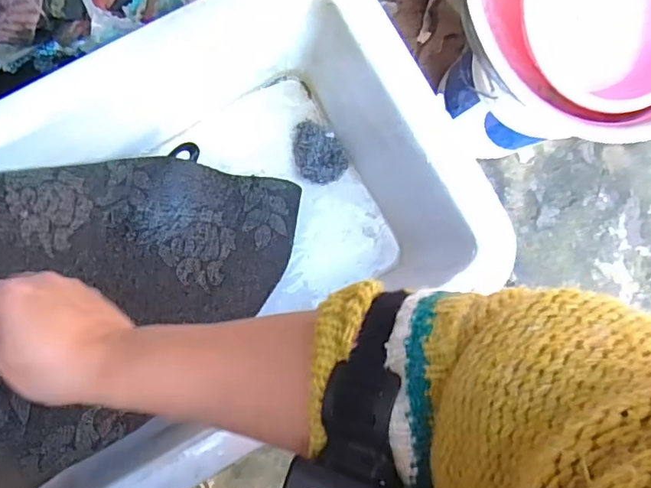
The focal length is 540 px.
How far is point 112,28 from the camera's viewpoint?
0.527m

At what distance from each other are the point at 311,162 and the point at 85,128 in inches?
10.57

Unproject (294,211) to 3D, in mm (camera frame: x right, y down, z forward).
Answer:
(-38, -39, 653)

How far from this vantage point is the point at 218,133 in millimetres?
684

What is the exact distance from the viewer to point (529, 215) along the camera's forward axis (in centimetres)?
142.0

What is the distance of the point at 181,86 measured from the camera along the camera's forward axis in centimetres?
61.3

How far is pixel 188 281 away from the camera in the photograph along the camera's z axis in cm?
56.9

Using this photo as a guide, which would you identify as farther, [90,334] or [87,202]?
[87,202]

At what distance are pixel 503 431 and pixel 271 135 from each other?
1.792ft

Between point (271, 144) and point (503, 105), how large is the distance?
58.3 centimetres

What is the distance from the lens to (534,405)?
21.0cm

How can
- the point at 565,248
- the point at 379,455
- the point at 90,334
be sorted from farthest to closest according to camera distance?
the point at 565,248, the point at 90,334, the point at 379,455

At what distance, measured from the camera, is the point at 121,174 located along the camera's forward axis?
0.602 meters

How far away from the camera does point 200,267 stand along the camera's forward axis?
0.584m

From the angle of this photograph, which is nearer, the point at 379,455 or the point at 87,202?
the point at 379,455

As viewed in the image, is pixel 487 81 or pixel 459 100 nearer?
pixel 487 81

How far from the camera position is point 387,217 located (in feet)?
2.271

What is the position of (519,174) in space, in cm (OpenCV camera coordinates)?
(49.2, -17.8, 142.5)

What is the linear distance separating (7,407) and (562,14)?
1.064 metres

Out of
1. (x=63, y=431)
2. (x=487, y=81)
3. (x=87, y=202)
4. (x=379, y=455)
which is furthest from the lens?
(x=487, y=81)

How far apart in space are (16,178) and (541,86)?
2.885 ft

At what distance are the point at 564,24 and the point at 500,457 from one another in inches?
39.81

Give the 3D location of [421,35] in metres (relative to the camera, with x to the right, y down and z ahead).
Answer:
(0.237, -0.523, 1.391)
